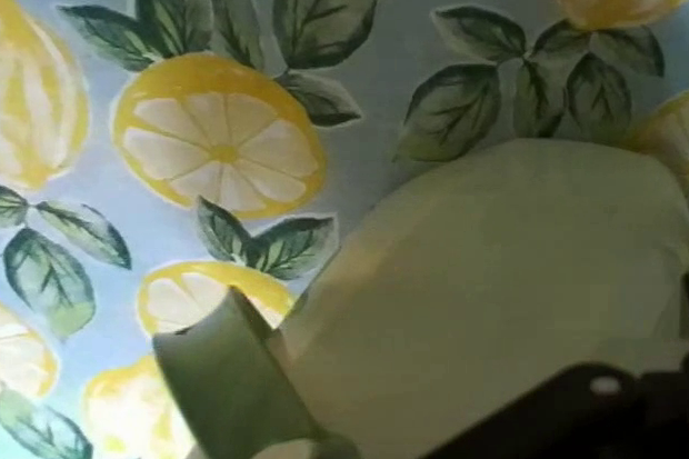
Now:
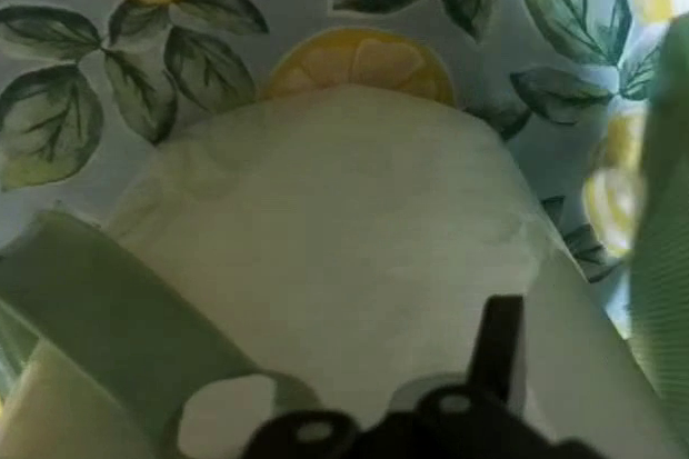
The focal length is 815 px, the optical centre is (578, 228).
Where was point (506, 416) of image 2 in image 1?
on the gripper
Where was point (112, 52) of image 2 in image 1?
[529, 63]
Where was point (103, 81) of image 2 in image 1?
[512, 86]
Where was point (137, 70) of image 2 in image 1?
[542, 82]
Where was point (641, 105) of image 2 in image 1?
out of view
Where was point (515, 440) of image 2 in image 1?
on the gripper
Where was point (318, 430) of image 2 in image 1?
on the gripper
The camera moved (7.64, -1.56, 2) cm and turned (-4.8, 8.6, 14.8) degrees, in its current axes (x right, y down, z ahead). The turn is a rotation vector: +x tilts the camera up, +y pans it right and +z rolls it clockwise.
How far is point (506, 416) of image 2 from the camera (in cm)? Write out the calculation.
Match in image 1: it moves with the camera, so can't triangulate
Depth ≈ 11.4 cm
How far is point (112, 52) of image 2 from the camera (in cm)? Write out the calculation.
Match in image 1: (529, 63)
Lens distortion: small
Corrected for the turn = (529, 63) rotated by (4.8, -8.6, -14.8) degrees = (351, 21)
Parallax in x = 351 - 112 = 239 px
Pixels from centre = 351 - 578 = -227 px
Depth = (focal length · move right - pixels from centre · move ahead) / parallax = (815 · 7.64 - (-227) · 2) / 239 = (6226.6 - (-454)) / 239 = 6680.6 / 239 = 28.0 cm
